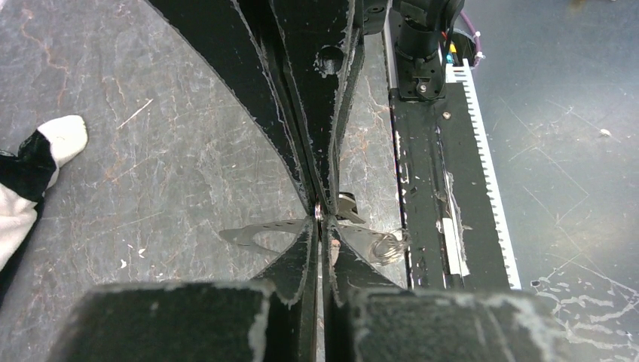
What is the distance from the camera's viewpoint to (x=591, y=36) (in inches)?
20.94

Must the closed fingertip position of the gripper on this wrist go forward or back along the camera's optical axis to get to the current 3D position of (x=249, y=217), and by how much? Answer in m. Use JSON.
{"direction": "forward", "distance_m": 0.273}

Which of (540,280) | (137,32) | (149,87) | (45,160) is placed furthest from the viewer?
(137,32)

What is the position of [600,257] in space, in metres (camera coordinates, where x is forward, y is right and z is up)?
(0.387, 0.330, -0.090)

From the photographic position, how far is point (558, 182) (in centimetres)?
42.8

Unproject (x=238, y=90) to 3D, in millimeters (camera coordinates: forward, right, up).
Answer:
(99, -26, 28)

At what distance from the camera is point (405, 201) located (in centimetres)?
42.6

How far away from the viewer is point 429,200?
0.424m

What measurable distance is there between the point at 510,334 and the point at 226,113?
0.503m

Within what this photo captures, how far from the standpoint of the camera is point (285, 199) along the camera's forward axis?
0.432 m

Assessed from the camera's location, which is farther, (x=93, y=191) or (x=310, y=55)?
(x=93, y=191)

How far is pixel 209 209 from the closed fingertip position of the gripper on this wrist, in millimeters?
318

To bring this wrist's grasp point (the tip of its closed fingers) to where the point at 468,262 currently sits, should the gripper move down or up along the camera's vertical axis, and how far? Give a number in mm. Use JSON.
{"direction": "down", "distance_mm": 78}

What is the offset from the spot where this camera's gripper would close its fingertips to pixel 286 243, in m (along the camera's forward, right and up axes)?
(0.258, -0.045, -0.058)

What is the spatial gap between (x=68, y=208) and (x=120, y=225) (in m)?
0.083

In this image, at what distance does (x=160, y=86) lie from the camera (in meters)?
0.517

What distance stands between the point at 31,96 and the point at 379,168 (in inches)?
22.07

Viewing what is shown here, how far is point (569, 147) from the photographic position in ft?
1.471

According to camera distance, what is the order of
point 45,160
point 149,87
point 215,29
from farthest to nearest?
1. point 149,87
2. point 45,160
3. point 215,29

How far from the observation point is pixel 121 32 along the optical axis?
57.0cm

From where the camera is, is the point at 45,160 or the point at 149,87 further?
the point at 149,87

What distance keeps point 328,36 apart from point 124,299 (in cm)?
7.4

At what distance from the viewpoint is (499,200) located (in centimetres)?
42.0

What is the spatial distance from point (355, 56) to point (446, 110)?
1.242ft

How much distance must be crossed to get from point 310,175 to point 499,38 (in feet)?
1.832

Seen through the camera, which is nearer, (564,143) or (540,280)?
(540,280)

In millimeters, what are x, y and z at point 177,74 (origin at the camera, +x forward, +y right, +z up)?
(526, -239, 175)
